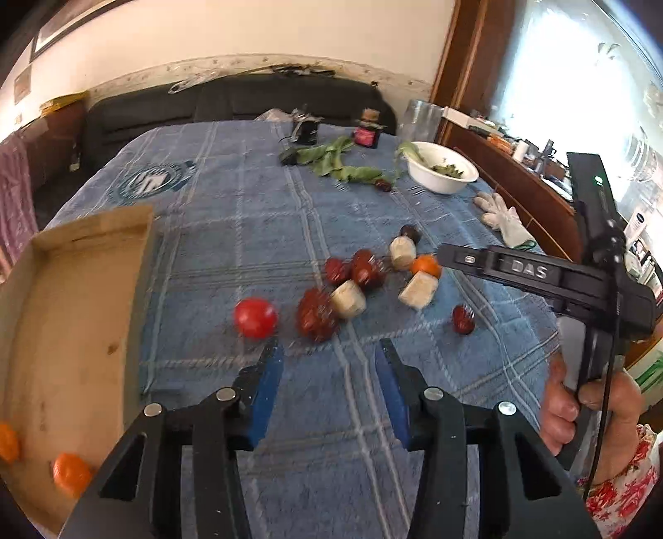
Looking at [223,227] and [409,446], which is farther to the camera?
[223,227]

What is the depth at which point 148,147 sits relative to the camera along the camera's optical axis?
389 millimetres

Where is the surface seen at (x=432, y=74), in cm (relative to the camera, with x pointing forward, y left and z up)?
(115.6, -67.1, 133.1)

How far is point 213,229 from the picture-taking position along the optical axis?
252 mm

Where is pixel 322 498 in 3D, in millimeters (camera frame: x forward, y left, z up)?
(109, 4, -129)

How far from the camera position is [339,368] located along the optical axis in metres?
0.174

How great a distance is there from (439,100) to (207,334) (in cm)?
151.0

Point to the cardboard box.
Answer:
[83, 314]

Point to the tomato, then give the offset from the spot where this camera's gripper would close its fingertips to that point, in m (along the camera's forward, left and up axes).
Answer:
(255, 317), offset (0.035, 0.050, 0.009)

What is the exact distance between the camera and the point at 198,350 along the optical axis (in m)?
0.163

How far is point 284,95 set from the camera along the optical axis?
1.022 m

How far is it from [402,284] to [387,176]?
10.35 inches

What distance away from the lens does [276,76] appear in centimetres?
98.4

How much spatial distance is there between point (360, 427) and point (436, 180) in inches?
15.25

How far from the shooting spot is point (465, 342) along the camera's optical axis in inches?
8.10

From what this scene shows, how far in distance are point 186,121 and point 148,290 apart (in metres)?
1.246

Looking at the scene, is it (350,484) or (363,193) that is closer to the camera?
(350,484)

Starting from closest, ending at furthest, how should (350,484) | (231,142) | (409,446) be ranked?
(409,446) → (350,484) → (231,142)

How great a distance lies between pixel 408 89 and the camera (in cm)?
122.3
